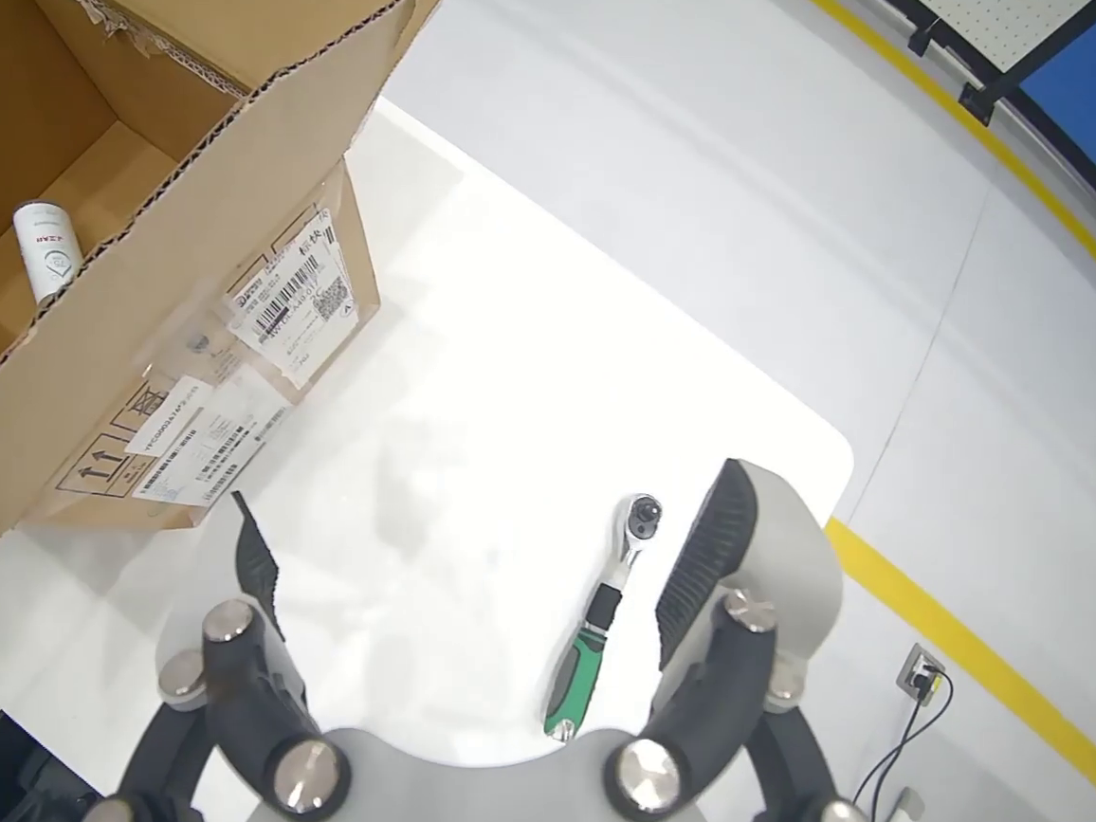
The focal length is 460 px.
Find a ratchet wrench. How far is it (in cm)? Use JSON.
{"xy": [637, 521], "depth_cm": 35.2}
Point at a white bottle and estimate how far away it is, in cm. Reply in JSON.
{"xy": [51, 254], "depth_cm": 31.4}
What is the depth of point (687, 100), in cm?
121.8
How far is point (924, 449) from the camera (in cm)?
113.7
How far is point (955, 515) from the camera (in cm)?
112.0
